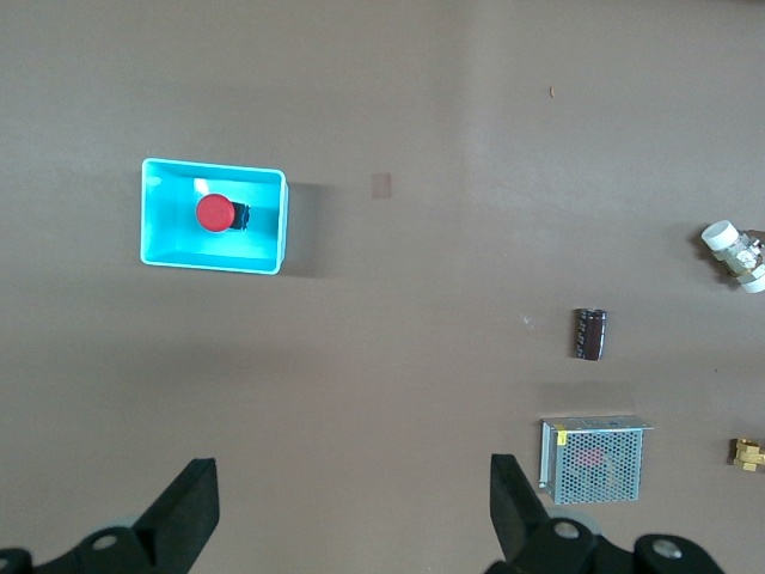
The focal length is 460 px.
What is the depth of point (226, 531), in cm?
60.1
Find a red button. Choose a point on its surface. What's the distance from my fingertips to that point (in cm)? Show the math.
Where the fingertips would meet: at (357, 467), depth ≈ 16.4 cm
Red button: at (216, 214), depth ≈ 46.8 cm
Forward = object depth − fingertip depth = 46.8 − 16.4 = 30.4 cm
Right of the fingertips ≈ -16.1 cm
Down from the fingertips ≈ -14.1 cm
Distance = √(forward² + right² + down²) = √(30.4² + (-16.1)² + (-14.1)²) = 37.2 cm
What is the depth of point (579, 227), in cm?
57.3
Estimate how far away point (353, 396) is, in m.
0.586
